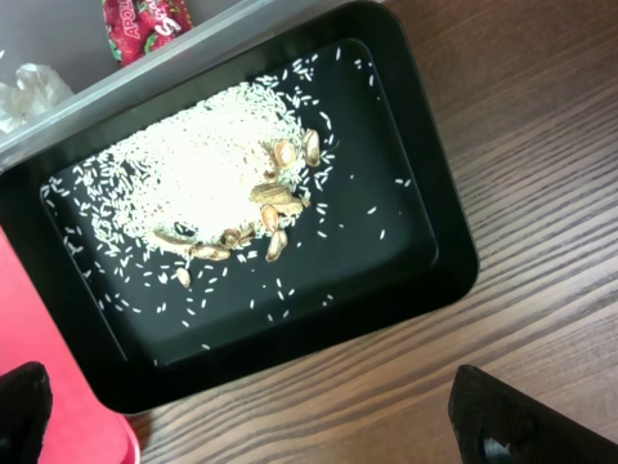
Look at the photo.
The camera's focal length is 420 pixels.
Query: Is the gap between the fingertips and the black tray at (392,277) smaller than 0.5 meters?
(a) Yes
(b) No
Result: a
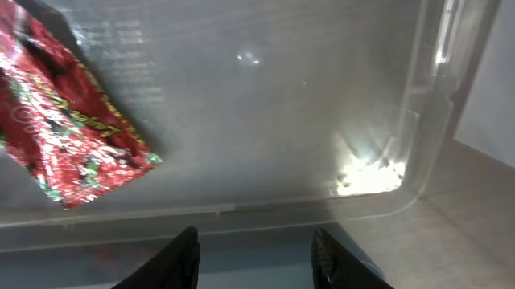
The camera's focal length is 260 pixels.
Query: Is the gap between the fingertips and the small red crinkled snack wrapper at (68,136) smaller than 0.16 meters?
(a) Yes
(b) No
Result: a
